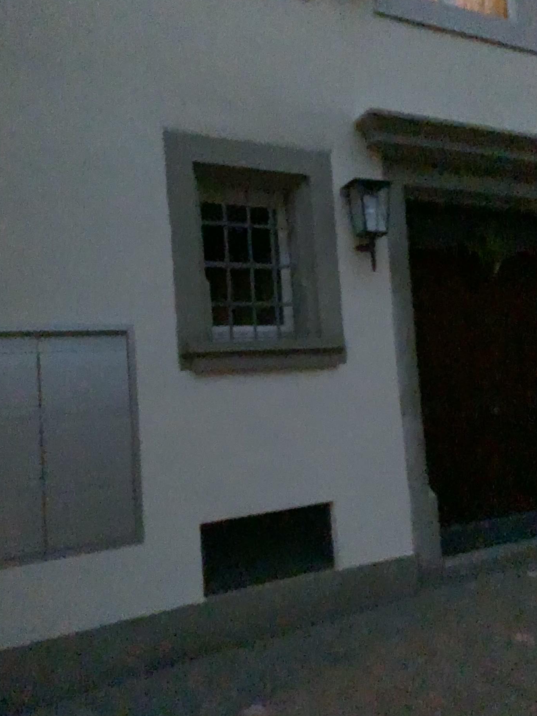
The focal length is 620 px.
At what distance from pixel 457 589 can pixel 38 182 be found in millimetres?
3087

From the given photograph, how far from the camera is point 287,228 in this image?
3.63m

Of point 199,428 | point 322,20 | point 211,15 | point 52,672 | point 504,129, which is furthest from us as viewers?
point 504,129

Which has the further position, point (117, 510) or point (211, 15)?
point (211, 15)

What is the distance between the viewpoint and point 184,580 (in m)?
3.01

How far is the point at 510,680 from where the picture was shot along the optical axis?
2.59 m

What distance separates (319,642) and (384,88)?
125 inches

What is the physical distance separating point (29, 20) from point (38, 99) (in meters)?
0.38

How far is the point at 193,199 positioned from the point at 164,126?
1.28 ft

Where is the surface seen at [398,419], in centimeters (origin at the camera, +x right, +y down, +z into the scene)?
(77, 36, 367)

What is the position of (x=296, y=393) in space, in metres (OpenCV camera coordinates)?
(0.15, 0.19, 3.37)

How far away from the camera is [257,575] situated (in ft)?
10.9

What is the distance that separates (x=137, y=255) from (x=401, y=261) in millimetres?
1604

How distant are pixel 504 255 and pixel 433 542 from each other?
2017 millimetres

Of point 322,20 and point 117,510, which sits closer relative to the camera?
point 117,510

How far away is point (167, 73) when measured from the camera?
10.4 ft

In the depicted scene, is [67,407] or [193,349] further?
[193,349]

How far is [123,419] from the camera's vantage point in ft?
9.62

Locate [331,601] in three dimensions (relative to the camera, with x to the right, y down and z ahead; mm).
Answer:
(336, 1300, 3349)

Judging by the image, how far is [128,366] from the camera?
296cm

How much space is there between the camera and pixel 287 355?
333 centimetres

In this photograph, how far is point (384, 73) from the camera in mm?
3800

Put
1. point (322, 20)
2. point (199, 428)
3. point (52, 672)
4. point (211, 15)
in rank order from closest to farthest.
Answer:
1. point (52, 672)
2. point (199, 428)
3. point (211, 15)
4. point (322, 20)
